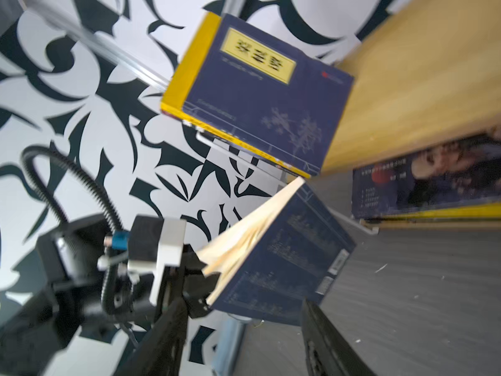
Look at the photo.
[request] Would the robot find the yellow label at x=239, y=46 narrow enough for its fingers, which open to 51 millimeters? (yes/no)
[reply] yes
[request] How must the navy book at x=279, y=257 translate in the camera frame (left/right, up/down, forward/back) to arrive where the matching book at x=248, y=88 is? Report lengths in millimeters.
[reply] 26 millimeters to the left, 169 millimeters up and 75 millimeters forward
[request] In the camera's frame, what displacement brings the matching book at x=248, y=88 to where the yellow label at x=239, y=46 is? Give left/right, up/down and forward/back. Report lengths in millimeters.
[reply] 10 millimeters to the left, 50 millimeters up and 4 millimeters forward
